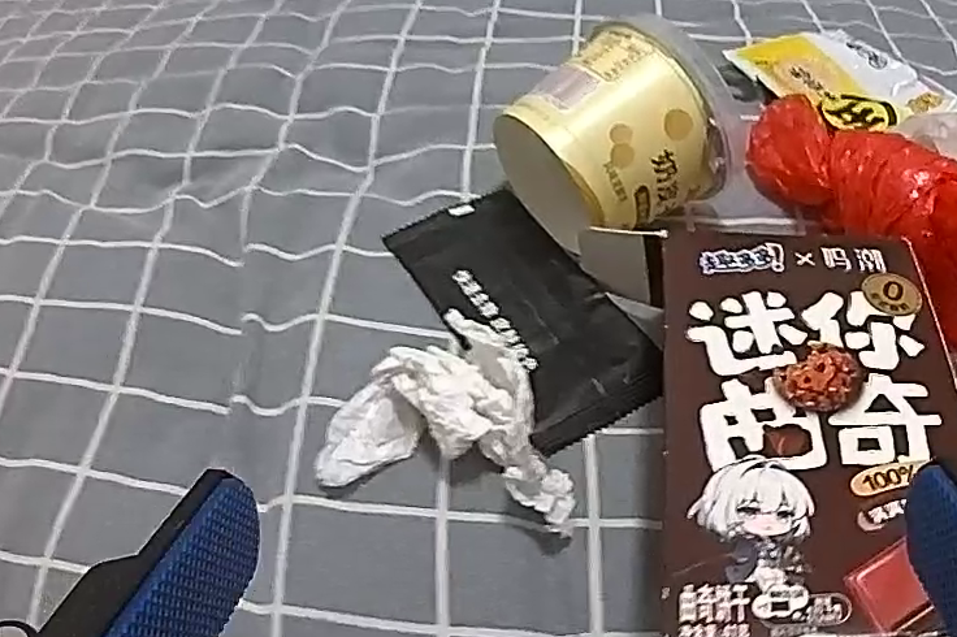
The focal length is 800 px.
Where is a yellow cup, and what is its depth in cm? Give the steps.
Position in the image: (611, 142)
Edge pixels: (508, 182), (704, 87)
Apparent span = √((704 - 508)² + (182 - 87)²) = 218 px
True span ≈ 9.1 cm
Depth = focal length · true span / apparent span = 800 · 9.1 / 218 = 33.4 cm
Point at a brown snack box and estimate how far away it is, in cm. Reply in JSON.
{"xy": [814, 394], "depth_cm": 24.3}
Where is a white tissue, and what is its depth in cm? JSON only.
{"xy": [467, 401], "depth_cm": 26.6}
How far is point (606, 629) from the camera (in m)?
0.241
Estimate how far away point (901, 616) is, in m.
0.189
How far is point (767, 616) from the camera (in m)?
0.194
